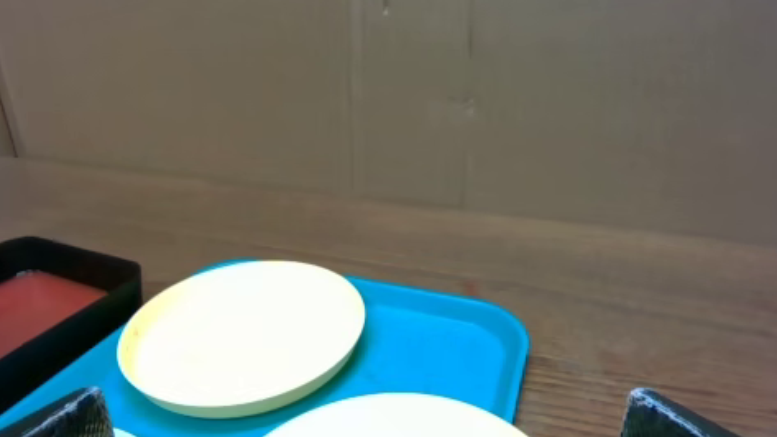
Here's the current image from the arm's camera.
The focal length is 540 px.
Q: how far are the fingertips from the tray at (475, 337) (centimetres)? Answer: 32.3 cm.
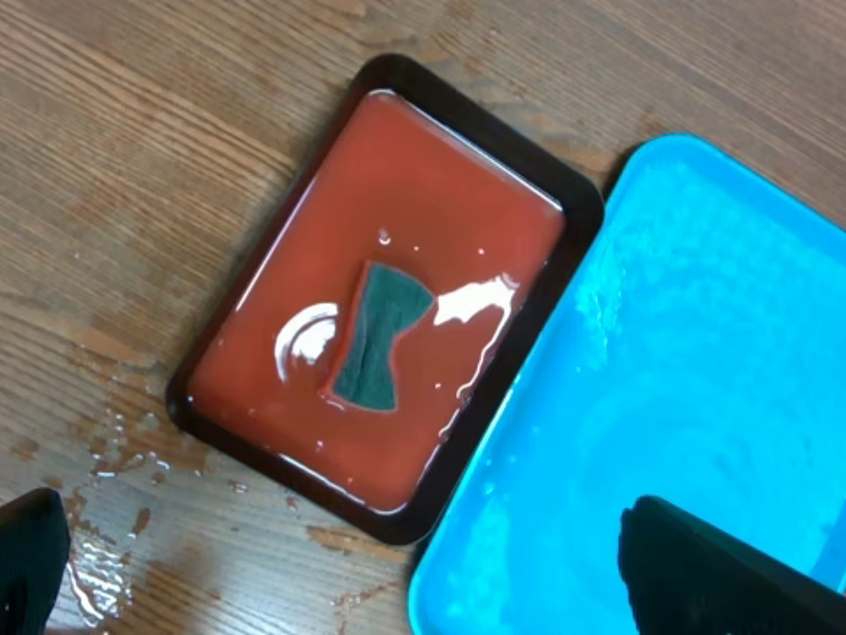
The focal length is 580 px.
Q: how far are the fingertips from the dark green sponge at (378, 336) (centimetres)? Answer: 29.3 cm.
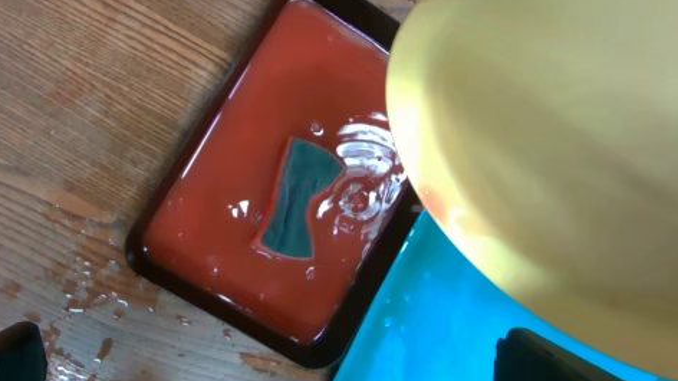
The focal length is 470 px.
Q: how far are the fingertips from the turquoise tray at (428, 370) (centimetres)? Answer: 36.1 cm.
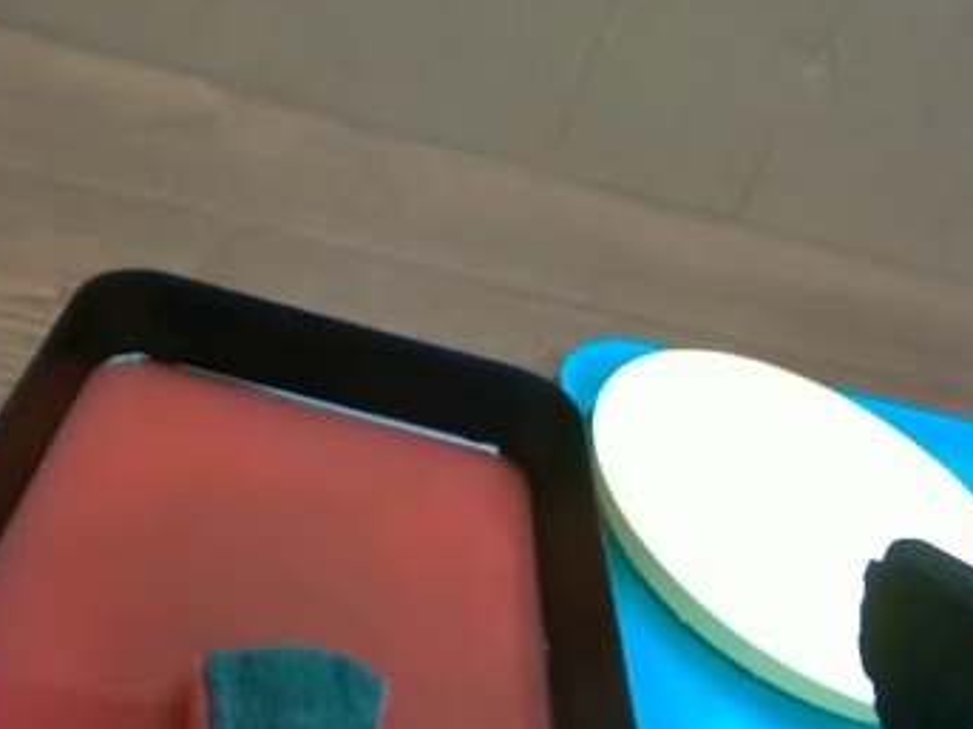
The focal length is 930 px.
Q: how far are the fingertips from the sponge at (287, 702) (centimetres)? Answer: 15.2 cm.
